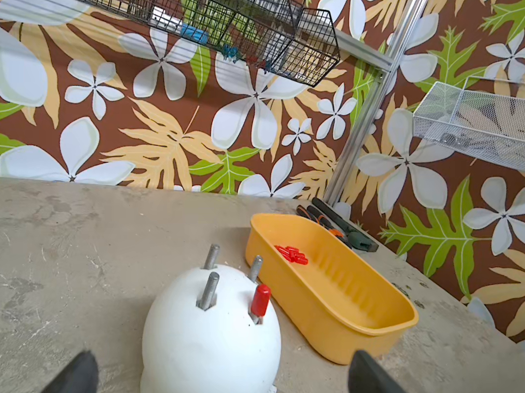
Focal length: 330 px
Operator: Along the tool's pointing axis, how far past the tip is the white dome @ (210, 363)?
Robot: 9.1 centimeters
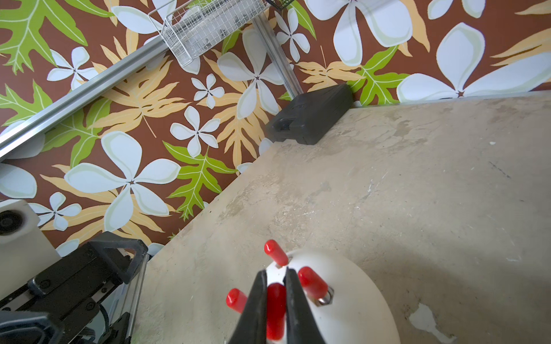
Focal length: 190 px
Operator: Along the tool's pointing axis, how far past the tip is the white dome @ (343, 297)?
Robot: 1.4 centimeters
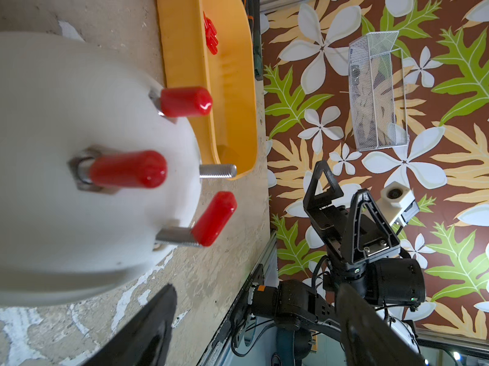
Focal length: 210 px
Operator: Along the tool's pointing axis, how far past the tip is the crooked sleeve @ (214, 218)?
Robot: 1.2 centimeters
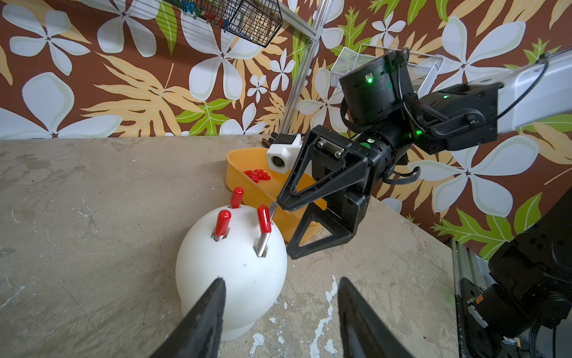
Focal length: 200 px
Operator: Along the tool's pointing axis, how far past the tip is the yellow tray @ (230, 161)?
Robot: 30.7 centimeters
